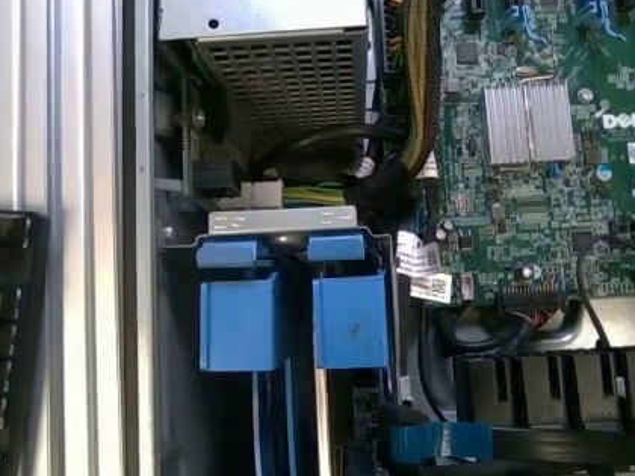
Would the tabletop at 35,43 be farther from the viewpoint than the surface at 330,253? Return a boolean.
True
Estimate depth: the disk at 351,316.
The depth of the disk at 351,316 is 0.172 meters.
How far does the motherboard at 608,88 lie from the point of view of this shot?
In this image, the depth of the motherboard at 608,88 is roughly 0.310 meters.
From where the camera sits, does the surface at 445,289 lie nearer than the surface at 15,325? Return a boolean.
True
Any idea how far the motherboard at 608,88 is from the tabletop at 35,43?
The straight-line distance between the motherboard at 608,88 and the tabletop at 35,43 is 0.331 meters.
